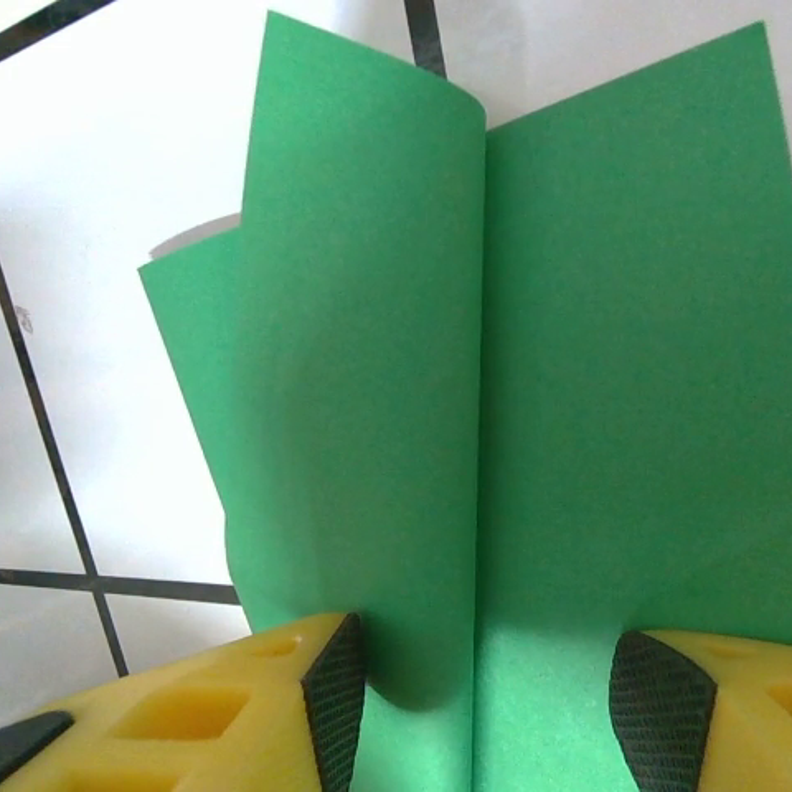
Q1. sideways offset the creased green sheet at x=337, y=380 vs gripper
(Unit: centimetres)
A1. left 2 centimetres

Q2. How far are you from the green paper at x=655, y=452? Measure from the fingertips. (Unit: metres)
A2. 0.04 metres

